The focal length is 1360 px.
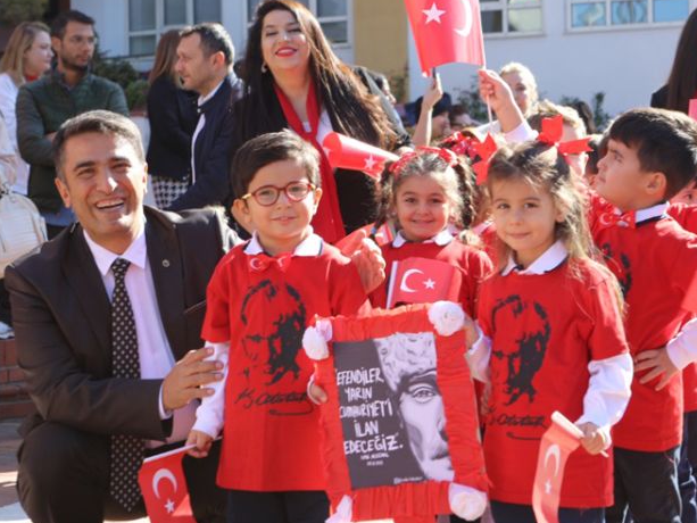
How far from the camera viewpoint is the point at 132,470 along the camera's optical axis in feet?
13.9

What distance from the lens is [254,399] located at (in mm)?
3800

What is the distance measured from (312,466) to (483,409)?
504 mm

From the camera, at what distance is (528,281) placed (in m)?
3.65

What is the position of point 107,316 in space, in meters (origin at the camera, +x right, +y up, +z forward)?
(-0.75, -0.17, 4.20)

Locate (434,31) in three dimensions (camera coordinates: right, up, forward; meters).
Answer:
(0.35, 0.94, 5.59)

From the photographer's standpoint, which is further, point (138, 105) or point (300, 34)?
point (138, 105)

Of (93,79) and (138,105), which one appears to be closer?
(93,79)

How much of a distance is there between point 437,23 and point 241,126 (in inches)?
36.8

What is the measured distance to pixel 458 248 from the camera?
14.2ft

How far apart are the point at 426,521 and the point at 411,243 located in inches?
41.8

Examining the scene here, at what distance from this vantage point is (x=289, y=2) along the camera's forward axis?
5.35 metres

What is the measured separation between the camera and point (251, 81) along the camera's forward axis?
17.7ft

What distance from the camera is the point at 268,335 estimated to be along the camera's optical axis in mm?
3816

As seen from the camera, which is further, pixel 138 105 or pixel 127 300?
pixel 138 105

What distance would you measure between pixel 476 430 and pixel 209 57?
319cm

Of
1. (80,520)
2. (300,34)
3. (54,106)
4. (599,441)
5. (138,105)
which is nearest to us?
(599,441)

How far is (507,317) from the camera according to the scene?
366cm

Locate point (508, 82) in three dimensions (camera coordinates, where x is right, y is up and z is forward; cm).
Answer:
(87, 97, 743)

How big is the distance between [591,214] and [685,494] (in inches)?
38.3

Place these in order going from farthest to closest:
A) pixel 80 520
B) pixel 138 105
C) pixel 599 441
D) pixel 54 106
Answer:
pixel 138 105 > pixel 54 106 > pixel 80 520 > pixel 599 441

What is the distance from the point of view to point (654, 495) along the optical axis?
386 centimetres

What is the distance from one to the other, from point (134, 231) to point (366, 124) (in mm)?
1344
